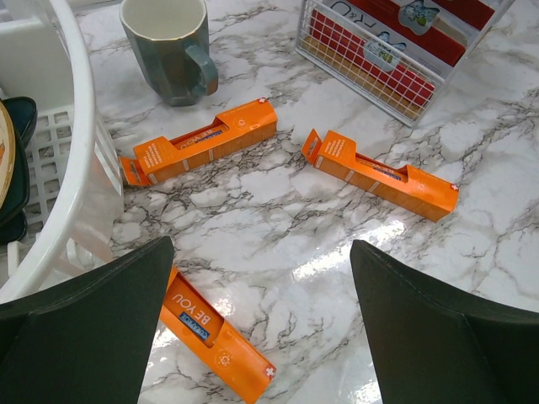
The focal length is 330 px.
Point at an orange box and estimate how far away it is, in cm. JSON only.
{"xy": [408, 187], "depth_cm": 35.6}
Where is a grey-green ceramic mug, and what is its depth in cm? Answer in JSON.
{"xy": [165, 29], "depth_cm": 34.8}
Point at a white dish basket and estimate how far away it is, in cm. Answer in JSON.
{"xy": [72, 210], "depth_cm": 18.6}
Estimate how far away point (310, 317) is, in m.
0.329
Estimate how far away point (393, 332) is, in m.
0.097
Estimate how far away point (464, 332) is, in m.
0.061
